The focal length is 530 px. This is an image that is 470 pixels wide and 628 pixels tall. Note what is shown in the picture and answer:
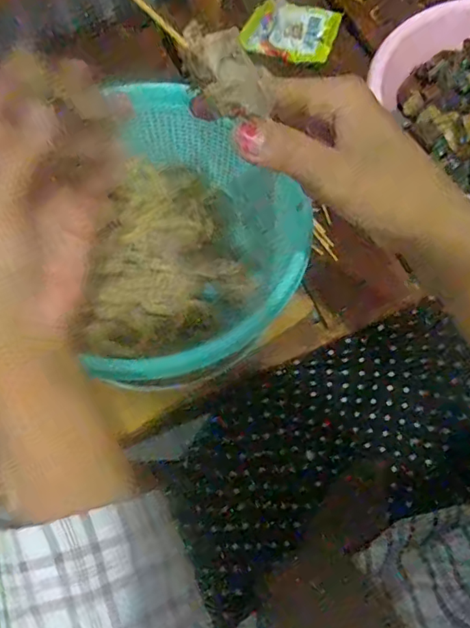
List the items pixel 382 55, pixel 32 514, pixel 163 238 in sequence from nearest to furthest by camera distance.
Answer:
pixel 32 514 < pixel 163 238 < pixel 382 55

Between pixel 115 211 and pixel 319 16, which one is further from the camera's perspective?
pixel 319 16

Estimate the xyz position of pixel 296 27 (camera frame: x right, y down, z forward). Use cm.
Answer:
(6.9, -32.0, 58.9)

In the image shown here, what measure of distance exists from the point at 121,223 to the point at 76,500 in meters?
0.219

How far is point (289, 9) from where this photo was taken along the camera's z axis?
1.907 feet

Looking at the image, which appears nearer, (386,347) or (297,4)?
(386,347)

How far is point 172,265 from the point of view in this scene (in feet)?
1.380

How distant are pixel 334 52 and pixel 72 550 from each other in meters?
0.569

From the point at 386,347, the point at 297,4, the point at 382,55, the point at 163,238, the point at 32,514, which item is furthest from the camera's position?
the point at 297,4

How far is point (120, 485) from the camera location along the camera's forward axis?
11.71 inches

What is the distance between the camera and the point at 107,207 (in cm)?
41.2

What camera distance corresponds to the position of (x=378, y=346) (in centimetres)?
38.2

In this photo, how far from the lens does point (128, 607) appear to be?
28.1cm

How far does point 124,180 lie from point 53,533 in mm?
263

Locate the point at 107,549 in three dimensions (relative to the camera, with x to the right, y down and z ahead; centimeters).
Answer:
(-6.8, 12.6, 28.2)

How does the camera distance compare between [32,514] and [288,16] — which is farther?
[288,16]

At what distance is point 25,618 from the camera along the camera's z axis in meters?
0.276

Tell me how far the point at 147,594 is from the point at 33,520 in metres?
0.075

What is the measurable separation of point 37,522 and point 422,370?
0.858ft

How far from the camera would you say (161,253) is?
1.373 feet

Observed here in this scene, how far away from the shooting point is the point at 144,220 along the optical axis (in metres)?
0.418

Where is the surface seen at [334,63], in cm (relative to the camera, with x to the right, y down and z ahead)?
(11.5, -28.8, 60.7)

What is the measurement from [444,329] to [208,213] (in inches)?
8.04
